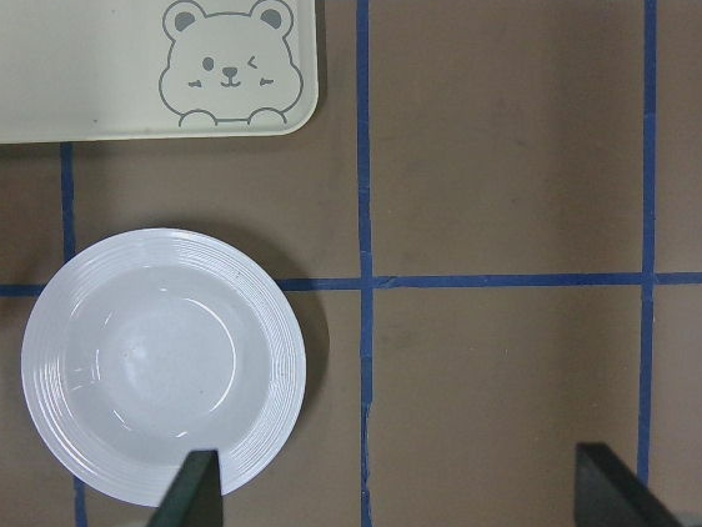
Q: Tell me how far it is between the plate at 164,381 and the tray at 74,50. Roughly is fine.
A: 0.28 m
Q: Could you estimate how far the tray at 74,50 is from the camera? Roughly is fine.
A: 0.47 m
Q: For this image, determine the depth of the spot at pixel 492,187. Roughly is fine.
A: 0.48 m
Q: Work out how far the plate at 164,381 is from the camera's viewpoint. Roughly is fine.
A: 0.49 m
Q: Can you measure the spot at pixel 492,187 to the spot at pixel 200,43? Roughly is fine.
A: 0.27 m
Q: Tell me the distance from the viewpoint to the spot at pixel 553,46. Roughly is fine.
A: 0.47 m
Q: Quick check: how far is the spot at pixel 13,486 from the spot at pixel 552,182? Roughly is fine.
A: 0.53 m
